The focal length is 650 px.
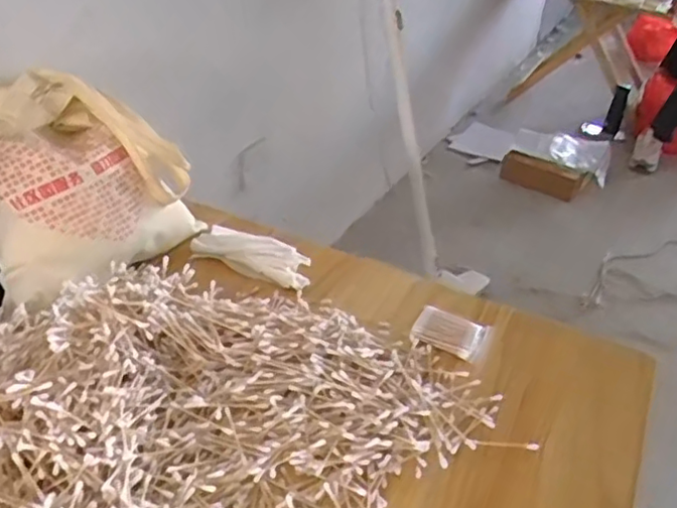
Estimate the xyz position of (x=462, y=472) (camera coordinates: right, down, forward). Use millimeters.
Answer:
(118, 207, 616)

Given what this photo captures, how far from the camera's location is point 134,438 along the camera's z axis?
58.4 centimetres

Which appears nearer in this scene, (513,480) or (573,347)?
(513,480)

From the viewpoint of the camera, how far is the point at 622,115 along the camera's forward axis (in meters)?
2.423

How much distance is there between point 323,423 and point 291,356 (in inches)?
3.93

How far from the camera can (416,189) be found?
1470mm

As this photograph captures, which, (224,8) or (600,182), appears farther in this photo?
(600,182)

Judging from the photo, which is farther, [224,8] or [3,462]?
[224,8]

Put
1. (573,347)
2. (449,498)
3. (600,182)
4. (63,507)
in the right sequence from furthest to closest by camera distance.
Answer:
(600,182), (573,347), (449,498), (63,507)

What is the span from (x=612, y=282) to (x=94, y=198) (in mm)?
1325

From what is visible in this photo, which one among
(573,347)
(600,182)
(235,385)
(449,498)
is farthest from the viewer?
(600,182)

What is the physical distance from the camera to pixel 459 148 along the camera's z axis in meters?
2.074

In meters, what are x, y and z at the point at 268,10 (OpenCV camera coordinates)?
(-0.154, -0.538, 1.447)

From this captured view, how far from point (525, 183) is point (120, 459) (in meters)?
1.663

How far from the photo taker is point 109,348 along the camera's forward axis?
639 millimetres

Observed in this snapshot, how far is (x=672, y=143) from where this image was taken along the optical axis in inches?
84.30

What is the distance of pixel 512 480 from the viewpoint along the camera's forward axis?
2.026ft

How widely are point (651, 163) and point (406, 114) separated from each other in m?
1.188

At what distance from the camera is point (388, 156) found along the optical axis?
158.9cm

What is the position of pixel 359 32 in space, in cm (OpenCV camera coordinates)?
(4.2, -44.9, 132.4)

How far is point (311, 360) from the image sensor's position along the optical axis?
69.6cm

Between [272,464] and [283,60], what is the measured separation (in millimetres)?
1114

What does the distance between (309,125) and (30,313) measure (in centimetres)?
102.7
